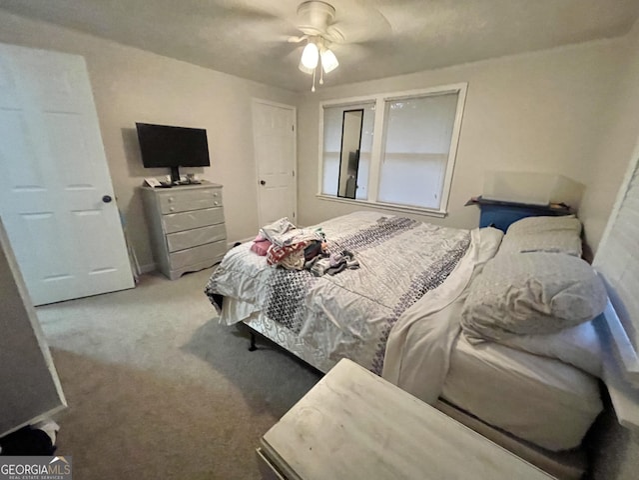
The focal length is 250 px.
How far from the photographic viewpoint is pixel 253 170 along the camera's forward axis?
3.70 metres

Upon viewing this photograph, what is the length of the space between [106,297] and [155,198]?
3.47ft

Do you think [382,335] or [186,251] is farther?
[186,251]

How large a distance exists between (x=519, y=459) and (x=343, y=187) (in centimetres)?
360

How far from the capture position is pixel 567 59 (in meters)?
2.12

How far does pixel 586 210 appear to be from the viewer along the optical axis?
1957 millimetres

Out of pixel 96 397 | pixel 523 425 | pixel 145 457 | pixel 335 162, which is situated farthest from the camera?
pixel 335 162

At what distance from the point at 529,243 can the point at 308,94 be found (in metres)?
3.52

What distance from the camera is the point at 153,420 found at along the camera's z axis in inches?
51.1

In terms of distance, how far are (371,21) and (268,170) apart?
243cm

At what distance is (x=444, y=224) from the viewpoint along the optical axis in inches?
120

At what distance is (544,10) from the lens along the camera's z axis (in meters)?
1.63

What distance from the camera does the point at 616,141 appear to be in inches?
68.7

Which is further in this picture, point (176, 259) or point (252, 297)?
point (176, 259)

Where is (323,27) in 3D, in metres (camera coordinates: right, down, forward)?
(0.03, -1.54, 1.79)

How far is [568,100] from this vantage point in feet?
7.11

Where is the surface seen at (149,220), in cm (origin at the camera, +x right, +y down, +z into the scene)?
(-194, -22, 282)

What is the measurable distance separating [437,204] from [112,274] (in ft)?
12.0

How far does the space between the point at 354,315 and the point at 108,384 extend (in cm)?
156

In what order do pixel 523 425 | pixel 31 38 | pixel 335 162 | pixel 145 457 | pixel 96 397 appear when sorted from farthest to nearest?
pixel 335 162 → pixel 31 38 → pixel 96 397 → pixel 145 457 → pixel 523 425

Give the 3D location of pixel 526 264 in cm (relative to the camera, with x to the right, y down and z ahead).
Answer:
(88, 10, 104)

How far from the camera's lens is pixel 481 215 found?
261 cm
